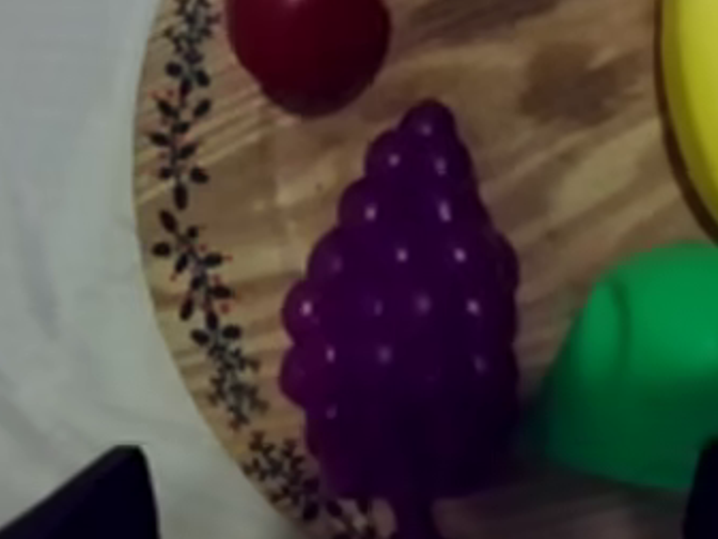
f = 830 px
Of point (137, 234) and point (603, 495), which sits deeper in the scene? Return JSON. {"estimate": "point (137, 234)"}
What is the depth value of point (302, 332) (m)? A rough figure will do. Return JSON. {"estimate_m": 0.24}
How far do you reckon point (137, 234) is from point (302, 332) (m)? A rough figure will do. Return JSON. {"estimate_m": 0.10}
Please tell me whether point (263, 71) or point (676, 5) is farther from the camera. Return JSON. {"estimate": "point (263, 71)"}
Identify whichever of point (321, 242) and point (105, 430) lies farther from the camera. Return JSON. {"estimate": "point (105, 430)"}
